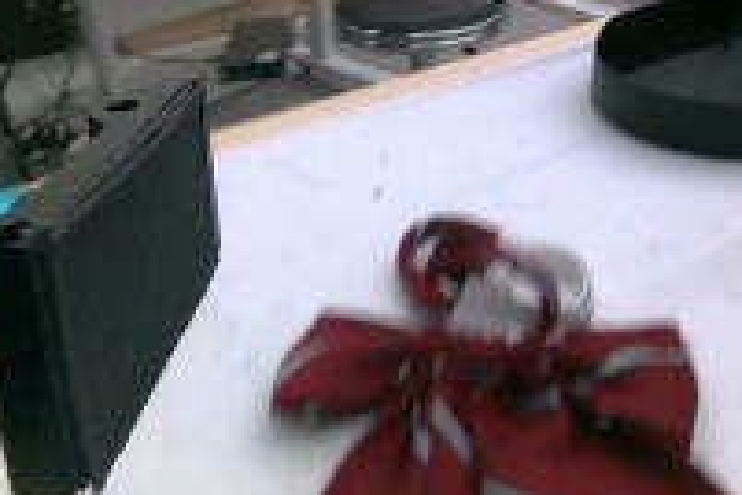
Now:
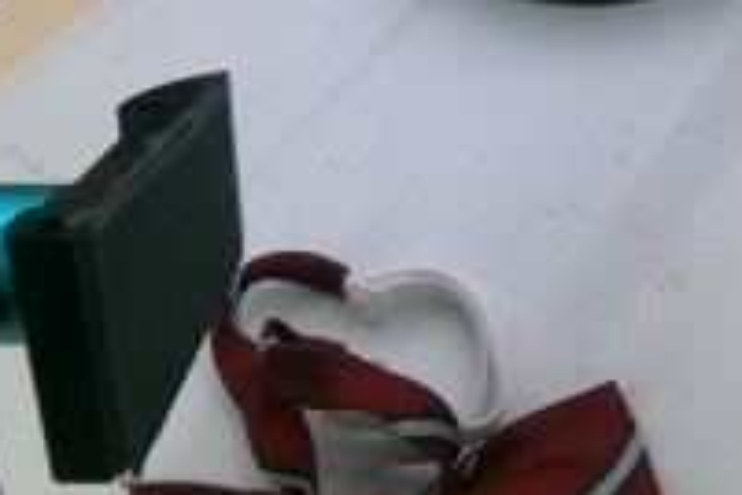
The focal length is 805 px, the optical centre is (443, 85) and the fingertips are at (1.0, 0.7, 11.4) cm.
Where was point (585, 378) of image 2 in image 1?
[655, 318]
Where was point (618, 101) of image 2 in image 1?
[720, 205]
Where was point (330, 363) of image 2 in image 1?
[484, 260]
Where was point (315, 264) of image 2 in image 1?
[480, 222]
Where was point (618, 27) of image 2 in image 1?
[730, 171]
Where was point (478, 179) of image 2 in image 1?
[605, 223]
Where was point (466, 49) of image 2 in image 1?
[615, 165]
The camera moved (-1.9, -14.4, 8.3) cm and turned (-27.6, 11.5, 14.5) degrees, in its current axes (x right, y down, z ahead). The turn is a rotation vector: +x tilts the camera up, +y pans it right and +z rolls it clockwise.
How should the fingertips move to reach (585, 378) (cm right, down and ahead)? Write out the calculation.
Match in image 1: (655, 318)
Lens distortion: small
With the camera's turn undone = (655, 318) rotated by (27.6, -11.5, -14.5) degrees = (487, -115)
Parallax in y = -115 − 378 = -493 px
Pixels from centre = -115 − 85 = -200 px
Depth = (focal length × move down − pixels from centre × move ahead) ÷ parallax = (805 × (-14.4) − (-200) × 8.3) ÷ (-493) = (-11592 − (-1660)) ÷ (-493) = -9932 ÷ (-493) = 20.1 cm
Right of the camera = (x − centre x) × depth ÷ focal length = (585 − 443) × 20.1 ÷ 805 = 3.5 cm
Down from the camera = (y − centre y) × depth ÷ focal length = (378 − 85) × 20.1 ÷ 805 = 7.3 cm
Offset = (right, down, depth) − fingertips = (3.5, 7.3, 20.1) − (1.0, 0.7, 11.4) = (2.5, 6.6, 8.7) cm
Would the fingertips close on that exact spot? no
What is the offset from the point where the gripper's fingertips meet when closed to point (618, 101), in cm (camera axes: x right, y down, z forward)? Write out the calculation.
Match in image 1: (720, 205)
Lens distortion: small
With the camera's turn undone = (720, 205) rotated by (27.6, -11.5, -14.5) degrees = (530, -243)
Parallax in y = -243 − 101 = -344 px
Pixels from centre = -243 − 85 = -328 px
Depth = (focal length × move down − pixels from centre × move ahead) ÷ parallax = (805 × (-14.4) − (-328) × 8.3) ÷ (-344) = (-11592 − (-2722.4)) ÷ (-344) = -8869.6 ÷ (-344) = 25.8 cm
Right of the camera = (x − centre x) × depth ÷ focal length = (618 − 443) × 25.8 ÷ 805 = 5.6 cm
Down from the camera = (y − centre y) × depth ÷ focal length = (101 − 85) × 25.8 ÷ 805 = 0.5 cm
Offset = (right, down, depth) − fingertips = (5.6, 0.5, 25.8) − (1.0, 0.7, 11.4) = (4.6, -0.2, 14.4) cm
Would the fingertips close on that exact spot? no
